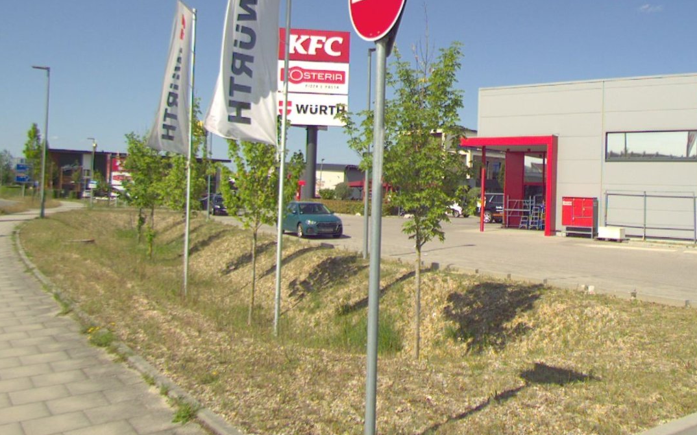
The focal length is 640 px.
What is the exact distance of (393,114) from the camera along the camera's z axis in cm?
989

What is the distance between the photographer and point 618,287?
12.8 m

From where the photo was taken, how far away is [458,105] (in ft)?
31.8

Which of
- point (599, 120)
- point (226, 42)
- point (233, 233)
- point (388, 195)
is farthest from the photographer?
point (233, 233)

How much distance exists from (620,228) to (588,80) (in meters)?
6.59

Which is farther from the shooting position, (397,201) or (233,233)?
(233,233)

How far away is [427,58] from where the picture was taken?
994cm

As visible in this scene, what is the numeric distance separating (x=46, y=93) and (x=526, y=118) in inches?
914

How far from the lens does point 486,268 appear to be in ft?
53.8

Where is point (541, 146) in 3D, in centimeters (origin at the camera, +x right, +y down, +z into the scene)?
(933, -331, 3019)

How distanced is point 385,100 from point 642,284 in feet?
23.7

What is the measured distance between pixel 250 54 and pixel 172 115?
655 centimetres

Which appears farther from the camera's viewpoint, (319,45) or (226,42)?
(319,45)

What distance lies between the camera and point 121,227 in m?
44.9

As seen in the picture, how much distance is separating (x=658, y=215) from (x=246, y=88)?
768 inches

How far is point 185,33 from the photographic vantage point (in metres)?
18.4

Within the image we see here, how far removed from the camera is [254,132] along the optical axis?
12.4 metres

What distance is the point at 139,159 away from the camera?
96.1ft

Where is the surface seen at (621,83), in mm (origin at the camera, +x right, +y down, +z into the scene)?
(11555, -5458, 25916)

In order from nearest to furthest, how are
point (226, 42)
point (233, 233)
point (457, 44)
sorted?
point (457, 44) → point (226, 42) → point (233, 233)

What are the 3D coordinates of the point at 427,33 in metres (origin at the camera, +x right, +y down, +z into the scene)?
(1.25, -2.78, 9.88)

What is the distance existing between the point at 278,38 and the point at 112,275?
64034mm

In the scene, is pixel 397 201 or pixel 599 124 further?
pixel 599 124
